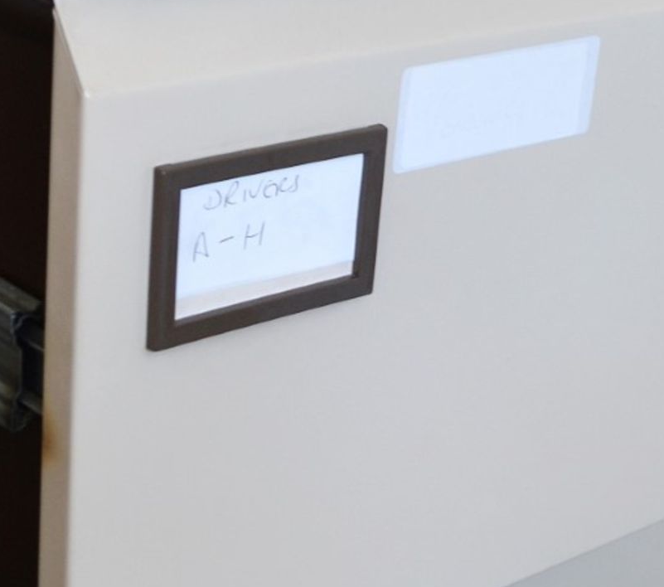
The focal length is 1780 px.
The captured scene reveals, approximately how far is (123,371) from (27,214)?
6 cm

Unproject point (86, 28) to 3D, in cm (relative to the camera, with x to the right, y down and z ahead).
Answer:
(-7, -7, 48)

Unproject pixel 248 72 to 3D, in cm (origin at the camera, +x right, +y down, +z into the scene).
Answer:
(-2, -6, 50)

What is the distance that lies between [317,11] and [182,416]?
128 mm

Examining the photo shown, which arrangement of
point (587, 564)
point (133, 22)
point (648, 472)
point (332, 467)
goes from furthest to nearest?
1. point (587, 564)
2. point (648, 472)
3. point (332, 467)
4. point (133, 22)

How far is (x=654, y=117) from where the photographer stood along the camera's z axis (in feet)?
2.06

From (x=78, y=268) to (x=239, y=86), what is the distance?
0.07m

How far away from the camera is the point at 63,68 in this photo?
48cm

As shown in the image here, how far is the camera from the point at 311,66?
52 cm

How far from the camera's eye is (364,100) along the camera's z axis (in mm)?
535

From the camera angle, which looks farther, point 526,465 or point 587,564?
point 587,564

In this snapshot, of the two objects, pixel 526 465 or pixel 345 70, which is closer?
pixel 345 70

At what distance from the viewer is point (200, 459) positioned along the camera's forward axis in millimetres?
546

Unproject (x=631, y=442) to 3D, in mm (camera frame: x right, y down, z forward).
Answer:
(118, 59, 699)

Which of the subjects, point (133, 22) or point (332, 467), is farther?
point (332, 467)

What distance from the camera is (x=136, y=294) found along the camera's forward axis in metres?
0.50

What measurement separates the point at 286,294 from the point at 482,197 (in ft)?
0.27

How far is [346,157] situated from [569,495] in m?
0.21

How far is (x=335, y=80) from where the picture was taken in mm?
526

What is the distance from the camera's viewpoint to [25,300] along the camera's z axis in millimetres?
541

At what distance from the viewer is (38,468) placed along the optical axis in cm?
56

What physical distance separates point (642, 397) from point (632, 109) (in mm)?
127

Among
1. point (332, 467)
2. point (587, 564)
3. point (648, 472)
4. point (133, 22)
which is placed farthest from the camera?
point (587, 564)
